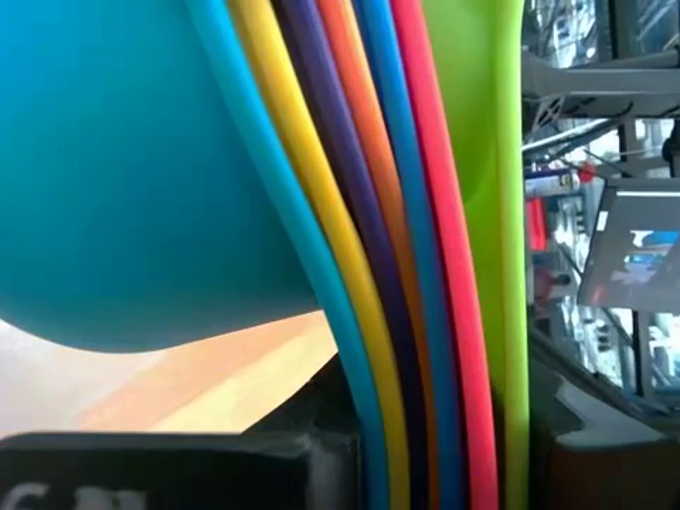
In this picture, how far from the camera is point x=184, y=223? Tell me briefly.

The distance between the lens and point x=184, y=223 is 78 millimeters.

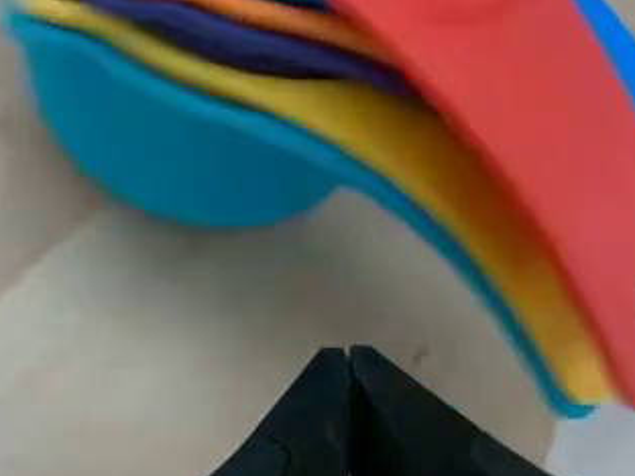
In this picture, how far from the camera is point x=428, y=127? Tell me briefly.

The distance between the lens and point x=428, y=127 is 97 millimeters.

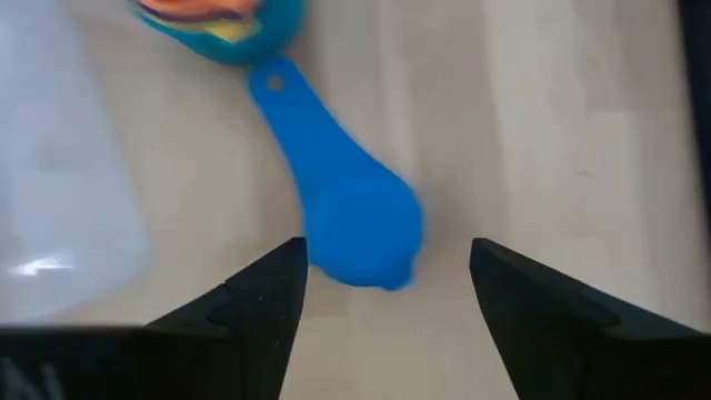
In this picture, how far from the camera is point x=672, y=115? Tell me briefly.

The distance between the lens and point x=672, y=115 is 187 millimeters.

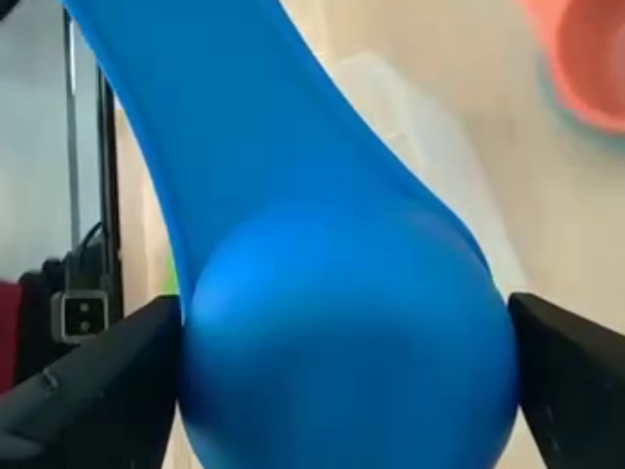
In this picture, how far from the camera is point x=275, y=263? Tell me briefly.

The distance between the lens and point x=275, y=263 is 89 millimeters.

